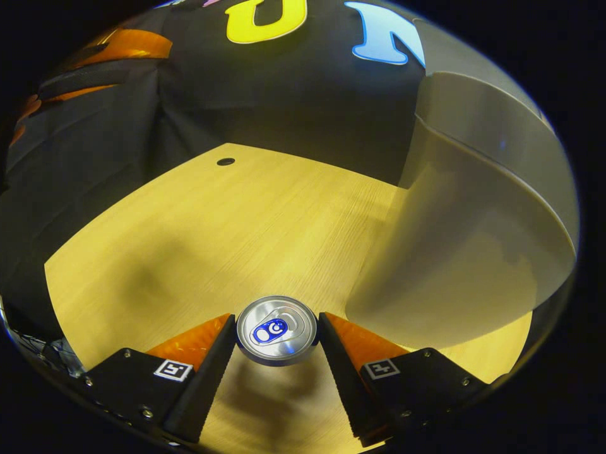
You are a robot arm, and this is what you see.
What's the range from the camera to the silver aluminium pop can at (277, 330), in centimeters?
12.0 cm.
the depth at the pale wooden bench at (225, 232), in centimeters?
37.7 cm.
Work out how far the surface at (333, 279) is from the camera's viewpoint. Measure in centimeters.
31.1 cm.
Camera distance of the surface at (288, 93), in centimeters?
46.8 cm.
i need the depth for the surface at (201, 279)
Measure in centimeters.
29.1 cm.
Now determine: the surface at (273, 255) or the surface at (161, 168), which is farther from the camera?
The surface at (161, 168).
